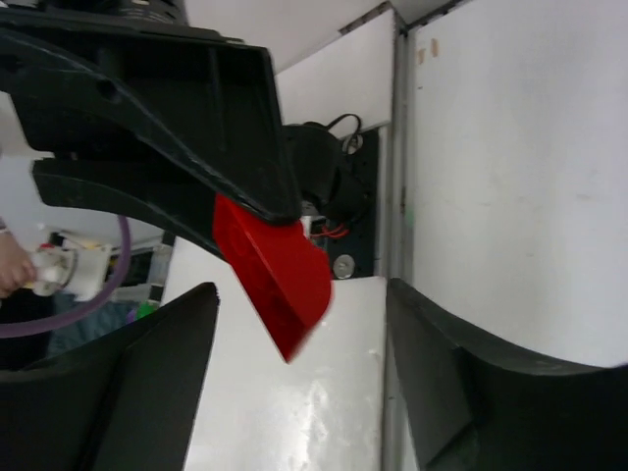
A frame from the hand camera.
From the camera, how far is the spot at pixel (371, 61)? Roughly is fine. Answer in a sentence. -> Looking through the camera, the spot at pixel (371, 61) is about 55 centimetres away.
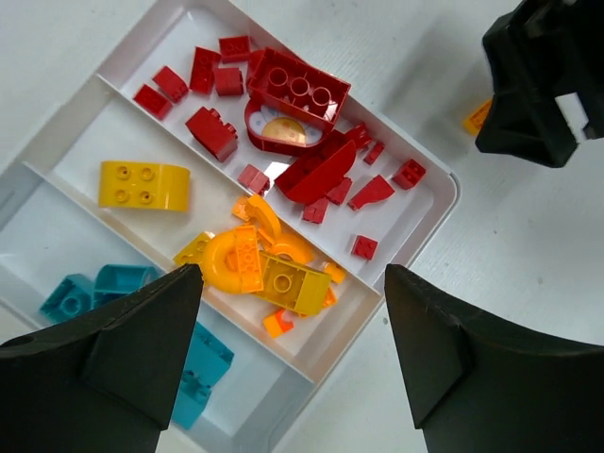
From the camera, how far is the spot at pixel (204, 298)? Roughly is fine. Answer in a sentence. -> Looking through the camera, the spot at pixel (204, 298) is about 26 centimetres away.
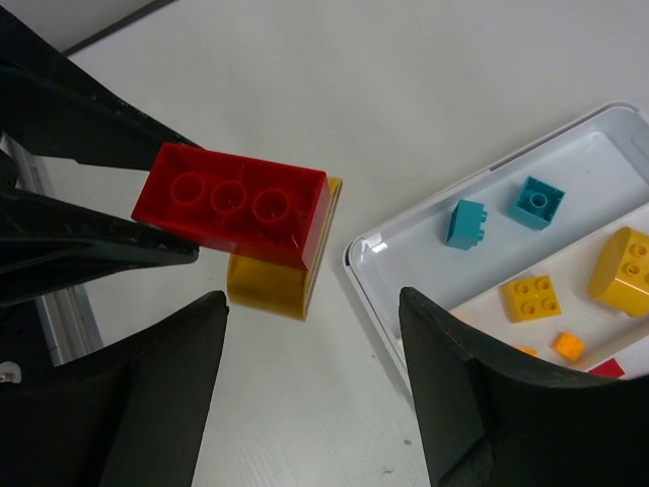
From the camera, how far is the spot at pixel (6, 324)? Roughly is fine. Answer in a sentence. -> Looking through the camera, the spot at pixel (6, 324) is about 38 centimetres away.
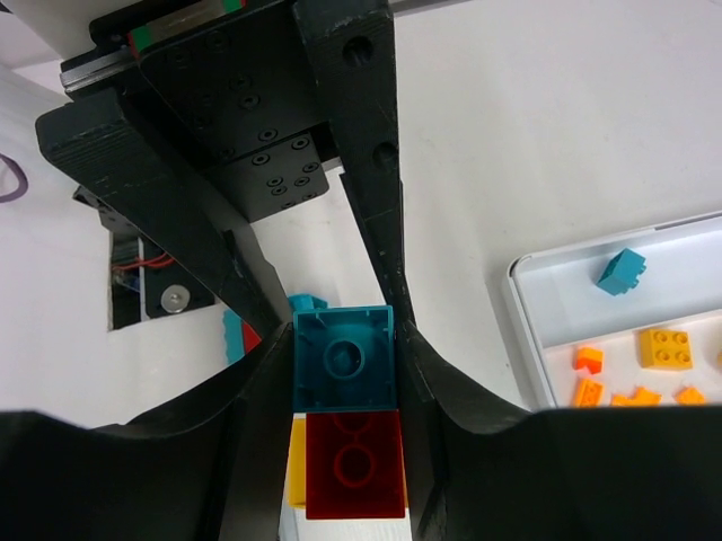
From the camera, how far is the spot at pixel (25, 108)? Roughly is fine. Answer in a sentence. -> Looking through the camera, the spot at pixel (25, 108) is about 32 centimetres away.
